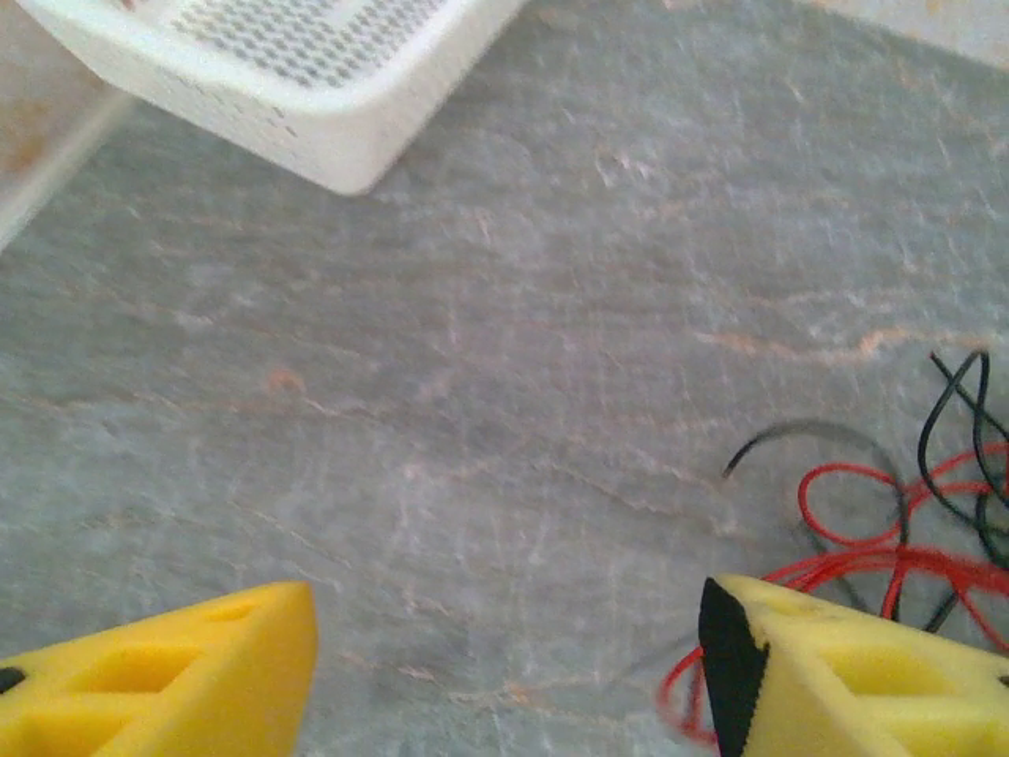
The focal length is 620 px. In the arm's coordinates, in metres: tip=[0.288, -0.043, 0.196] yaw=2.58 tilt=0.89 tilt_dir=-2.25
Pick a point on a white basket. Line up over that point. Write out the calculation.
White basket: at (338, 70)
Where the gripper would land: (451, 645)
Error right in the picture ≈ -0.078 m
Error up in the picture ≈ 0.330 m
Picture right, in the arm's axes = (cos(yaw), sin(yaw)) = (cos(2.58), sin(2.58)) = (-0.846, 0.533)
Picture up, in the arm's axes = (-sin(yaw), cos(yaw)) = (-0.533, -0.846)
Move = error right × picture right + error up × picture up = -0.078 × (-0.846, 0.533) + 0.330 × (-0.533, -0.846) = (-0.110, -0.321) m
New position = tip + move = (0.288, -0.043) + (-0.110, -0.321) = (0.178, -0.364) m
Length of the move = √((-0.110)² + (-0.321)²) = 0.339 m
Lined up before the move (within 0.02 m)? 0.339 ≥ 0.02, so no
